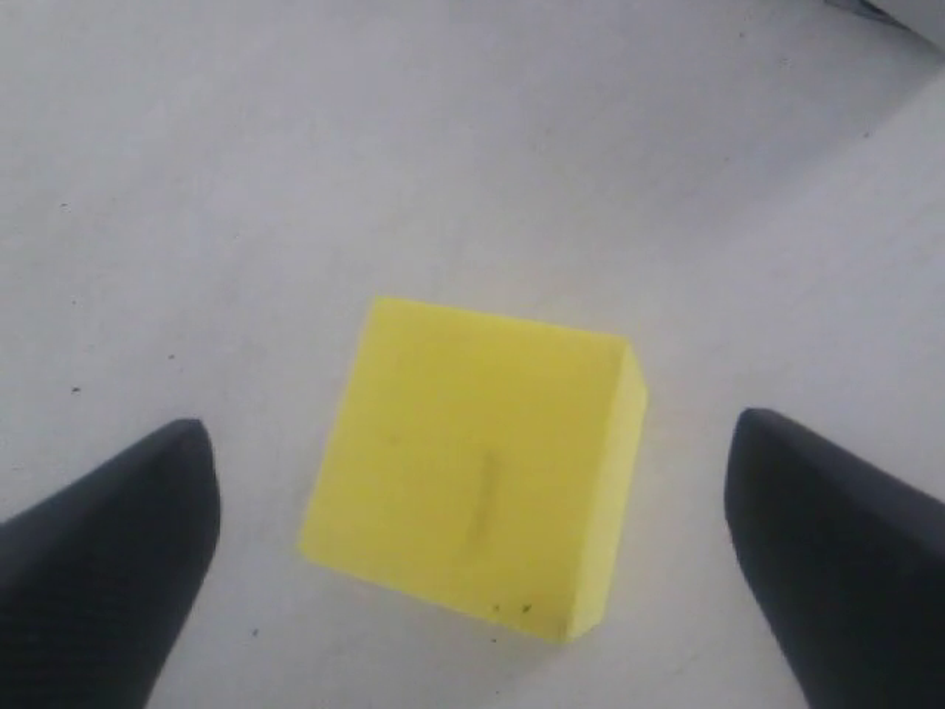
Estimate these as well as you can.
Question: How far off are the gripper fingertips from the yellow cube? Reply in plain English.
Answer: The yellow cube is 2.2 cm away.

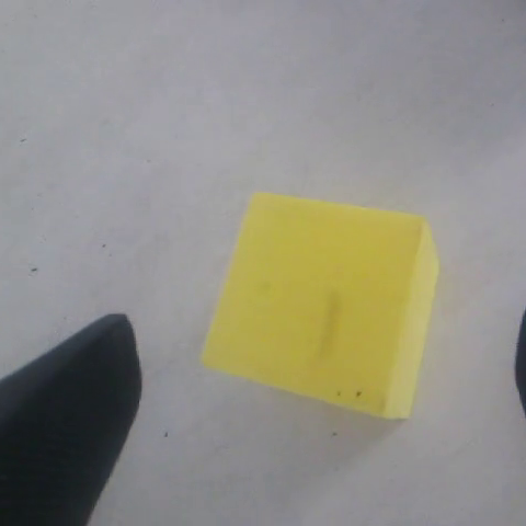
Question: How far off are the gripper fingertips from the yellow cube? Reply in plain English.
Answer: The yellow cube is 3.7 cm away.

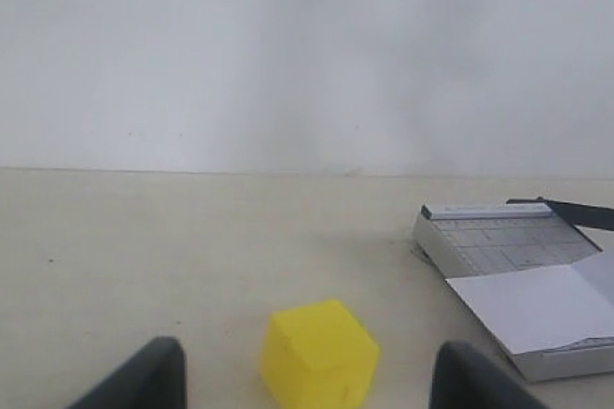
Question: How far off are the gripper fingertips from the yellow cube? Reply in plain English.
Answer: The yellow cube is 34.0 cm away.

